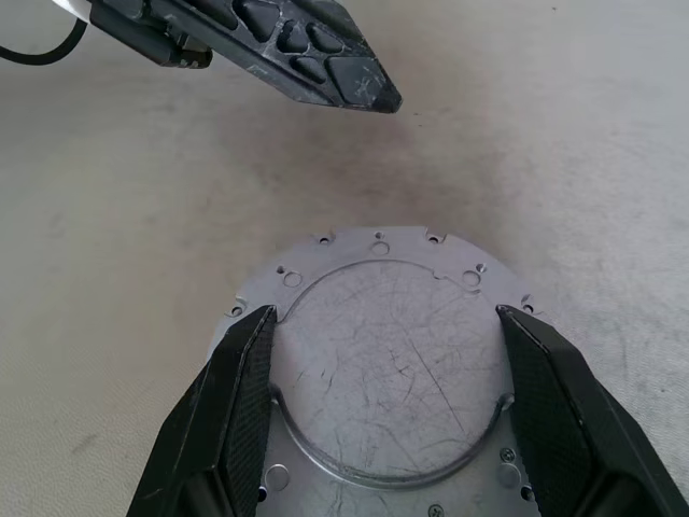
* **pixel (519, 330) or pixel (536, 218) in front:** Pixel (519, 330)
* **closest between pixel (269, 376) and pixel (353, 196):** Pixel (269, 376)
* **depth reading for pixel (345, 45):** 11 cm
